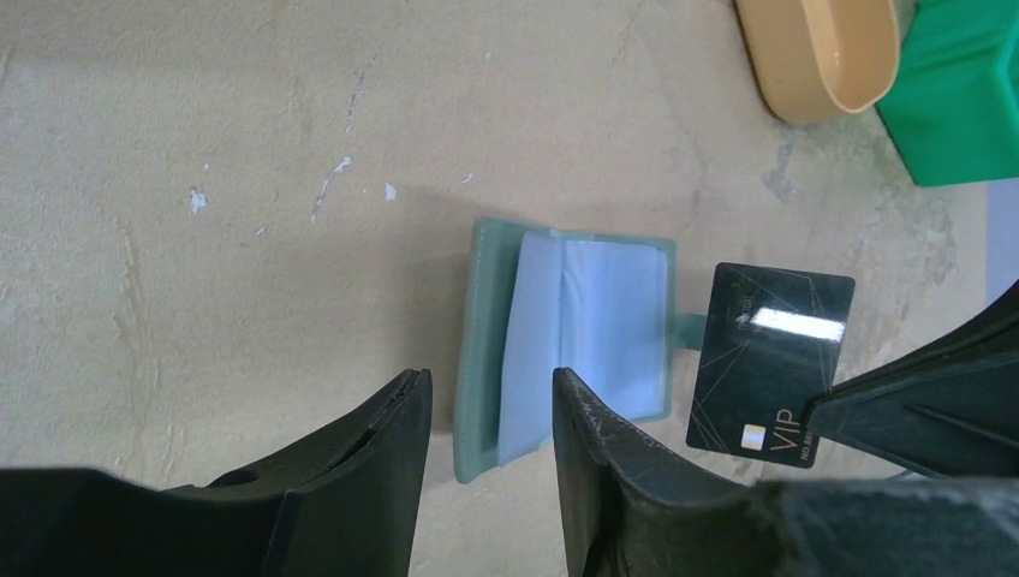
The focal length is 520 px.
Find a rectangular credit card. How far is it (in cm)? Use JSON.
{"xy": [776, 309], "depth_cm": 21.3}
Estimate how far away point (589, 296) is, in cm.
26.2
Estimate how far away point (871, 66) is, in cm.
35.1
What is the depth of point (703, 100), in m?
0.312
